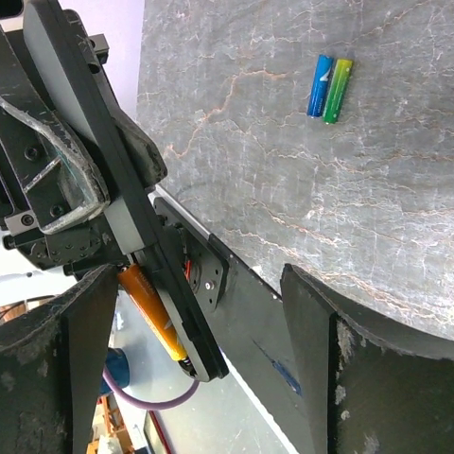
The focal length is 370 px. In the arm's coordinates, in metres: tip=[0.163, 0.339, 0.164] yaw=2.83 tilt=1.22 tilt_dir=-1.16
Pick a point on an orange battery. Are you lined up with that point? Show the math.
Orange battery: at (132, 278)
Going straight down, the gripper lands at: (197, 272)
Gap right in the image ≈ -0.007 m
Gap up in the image ≈ 0.000 m
Image right, in the arm's axes = (cos(yaw), sin(yaw)) = (cos(2.83), sin(2.83)) = (-0.952, 0.307)
Image up, in the arm's axes = (-sin(yaw), cos(yaw)) = (-0.307, -0.952)
Move = gap right * image right + gap up * image up = -0.007 * (-0.952, 0.307) + 0.000 * (-0.307, -0.952) = (0.007, -0.002) m
New position = tip + move = (0.163, 0.339) + (0.007, -0.002) = (0.170, 0.337) m
Length of the move = sqrt(0.007^2 + (-0.002)^2) = 0.007 m
Lined up (within 0.02 m)? 0.007 < 0.02, so yes
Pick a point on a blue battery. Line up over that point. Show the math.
Blue battery: at (325, 61)
Going straight down, the gripper lands at: (197, 272)
Gap right in the image ≈ -0.066 m (measured parallel to the ground, though from here the point appears right of the landing spot)
Gap up in the image ≈ 0.124 m
Image right, in the arm's axes = (cos(yaw), sin(yaw)) = (cos(2.83), sin(2.83)) = (-0.952, 0.307)
Image up, in the arm's axes = (-sin(yaw), cos(yaw)) = (-0.307, -0.952)
Move = gap right * image right + gap up * image up = -0.066 * (-0.952, 0.307) + 0.124 * (-0.307, -0.952) = (0.025, -0.138) m
New position = tip + move = (0.163, 0.339) + (0.025, -0.138) = (0.188, 0.201) m
Length of the move = sqrt(0.025^2 + (-0.138)^2) = 0.140 m
Already lined up (within 0.02 m)? 0.140 >= 0.02, so no
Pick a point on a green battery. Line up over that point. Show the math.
Green battery: at (342, 68)
Going straight down, the gripper lands at: (197, 272)
Gap right in the image ≈ -0.051 m (measured parallel to the ground, though from here the point appears right of the landing spot)
Gap up in the image ≈ 0.115 m
Image right, in the arm's axes = (cos(yaw), sin(yaw)) = (cos(2.83), sin(2.83)) = (-0.952, 0.307)
Image up, in the arm's axes = (-sin(yaw), cos(yaw)) = (-0.307, -0.952)
Move = gap right * image right + gap up * image up = -0.051 * (-0.952, 0.307) + 0.115 * (-0.307, -0.952) = (0.013, -0.125) m
New position = tip + move = (0.163, 0.339) + (0.013, -0.125) = (0.176, 0.214) m
Length of the move = sqrt(0.013^2 + (-0.125)^2) = 0.126 m
Already lined up (within 0.02 m)? 0.126 >= 0.02, so no
